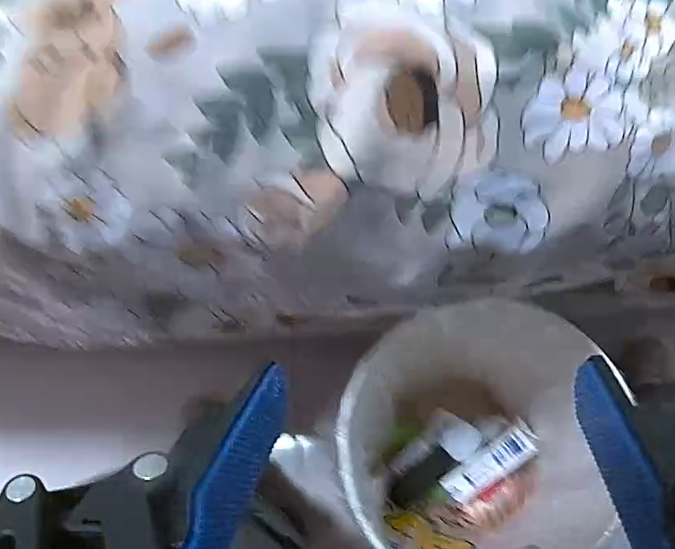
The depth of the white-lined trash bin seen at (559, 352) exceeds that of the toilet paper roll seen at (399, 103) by 0.211 m.
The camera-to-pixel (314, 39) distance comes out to 0.194 m.
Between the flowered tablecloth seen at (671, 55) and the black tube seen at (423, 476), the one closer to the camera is the flowered tablecloth.
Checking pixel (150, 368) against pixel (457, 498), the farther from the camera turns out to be pixel (150, 368).
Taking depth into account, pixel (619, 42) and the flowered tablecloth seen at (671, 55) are 0.031 m apart.
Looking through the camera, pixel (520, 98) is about 0.195 m away.
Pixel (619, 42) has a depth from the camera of 0.187 m.
